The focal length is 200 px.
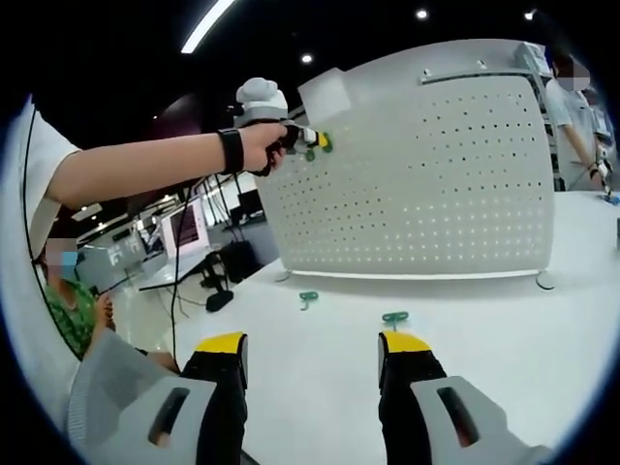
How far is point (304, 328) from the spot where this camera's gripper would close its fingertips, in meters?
0.257

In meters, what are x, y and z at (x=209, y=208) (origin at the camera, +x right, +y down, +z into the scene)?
(-3.069, -0.921, 5.483)

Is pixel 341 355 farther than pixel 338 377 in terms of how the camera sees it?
Yes

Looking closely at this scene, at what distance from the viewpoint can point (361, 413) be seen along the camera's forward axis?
167 mm

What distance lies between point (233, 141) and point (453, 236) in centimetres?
38.6

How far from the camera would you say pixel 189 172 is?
0.638 ft

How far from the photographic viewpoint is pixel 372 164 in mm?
360

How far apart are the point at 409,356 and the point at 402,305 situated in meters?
0.293

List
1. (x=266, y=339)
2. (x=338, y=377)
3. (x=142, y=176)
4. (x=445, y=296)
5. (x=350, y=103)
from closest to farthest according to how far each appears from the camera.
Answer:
(x=142, y=176) < (x=338, y=377) < (x=445, y=296) < (x=266, y=339) < (x=350, y=103)

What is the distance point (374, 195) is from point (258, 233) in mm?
2268

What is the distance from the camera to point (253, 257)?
270.1 cm

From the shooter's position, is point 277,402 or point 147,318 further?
point 147,318

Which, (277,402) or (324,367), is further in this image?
(324,367)

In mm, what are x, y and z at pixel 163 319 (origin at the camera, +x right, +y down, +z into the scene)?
(-2150, 1138, 2193)

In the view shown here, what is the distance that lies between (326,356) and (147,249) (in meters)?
5.647

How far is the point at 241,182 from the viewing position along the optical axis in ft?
16.679

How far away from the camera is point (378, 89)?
211.8 cm

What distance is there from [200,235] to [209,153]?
27.07 inches

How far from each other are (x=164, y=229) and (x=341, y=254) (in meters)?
0.897

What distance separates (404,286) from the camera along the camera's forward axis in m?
0.385

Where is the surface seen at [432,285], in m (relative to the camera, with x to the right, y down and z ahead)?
(0.237, 0.090, 0.351)

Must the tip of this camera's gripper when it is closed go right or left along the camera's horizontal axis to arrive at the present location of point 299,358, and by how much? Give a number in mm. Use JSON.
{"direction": "left", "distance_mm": 33}

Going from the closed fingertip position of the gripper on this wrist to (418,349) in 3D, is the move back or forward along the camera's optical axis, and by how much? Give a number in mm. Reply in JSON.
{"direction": "back", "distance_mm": 50}

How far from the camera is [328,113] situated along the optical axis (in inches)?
95.65

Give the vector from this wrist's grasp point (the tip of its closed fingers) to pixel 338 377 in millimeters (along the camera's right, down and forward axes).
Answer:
(23, 131, 104)

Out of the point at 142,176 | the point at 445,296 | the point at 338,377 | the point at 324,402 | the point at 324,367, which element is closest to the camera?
the point at 142,176

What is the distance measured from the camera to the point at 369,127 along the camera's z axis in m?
0.331
